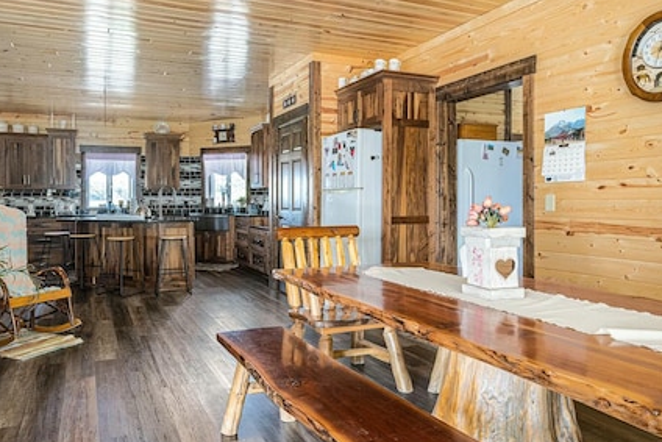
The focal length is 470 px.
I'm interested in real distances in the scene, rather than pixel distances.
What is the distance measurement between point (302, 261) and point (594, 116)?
88.4 inches

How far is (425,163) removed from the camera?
485cm

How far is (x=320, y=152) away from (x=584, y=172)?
8.65 ft

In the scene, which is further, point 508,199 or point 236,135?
point 236,135

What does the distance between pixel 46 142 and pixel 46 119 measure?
0.61 meters

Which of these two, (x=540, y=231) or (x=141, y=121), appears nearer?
(x=540, y=231)

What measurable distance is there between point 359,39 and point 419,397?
352 cm

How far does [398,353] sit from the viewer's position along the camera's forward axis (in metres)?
3.01

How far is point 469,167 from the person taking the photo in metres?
4.80

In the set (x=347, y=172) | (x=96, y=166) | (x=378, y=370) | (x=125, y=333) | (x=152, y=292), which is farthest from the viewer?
(x=96, y=166)

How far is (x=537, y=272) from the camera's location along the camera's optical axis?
12.6 ft

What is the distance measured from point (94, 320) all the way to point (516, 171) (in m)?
4.51

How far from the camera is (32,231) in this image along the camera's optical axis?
710 cm

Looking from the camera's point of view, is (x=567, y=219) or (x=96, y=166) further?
(x=96, y=166)

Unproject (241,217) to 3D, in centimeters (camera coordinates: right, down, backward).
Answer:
(-161, -6, -812)

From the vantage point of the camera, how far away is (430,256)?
16.0ft

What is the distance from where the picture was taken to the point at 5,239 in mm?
3764

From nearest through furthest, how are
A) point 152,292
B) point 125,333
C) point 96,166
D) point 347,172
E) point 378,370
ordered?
point 378,370
point 125,333
point 347,172
point 152,292
point 96,166

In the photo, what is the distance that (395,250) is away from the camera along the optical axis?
4.75m

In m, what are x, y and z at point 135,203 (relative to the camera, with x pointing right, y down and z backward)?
(-3.58, -0.31, -8.13)

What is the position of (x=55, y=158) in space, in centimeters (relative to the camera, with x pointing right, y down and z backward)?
(-491, -111, -774)

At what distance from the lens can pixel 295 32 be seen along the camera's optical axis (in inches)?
179

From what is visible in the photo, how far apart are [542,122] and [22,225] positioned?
14.7 feet
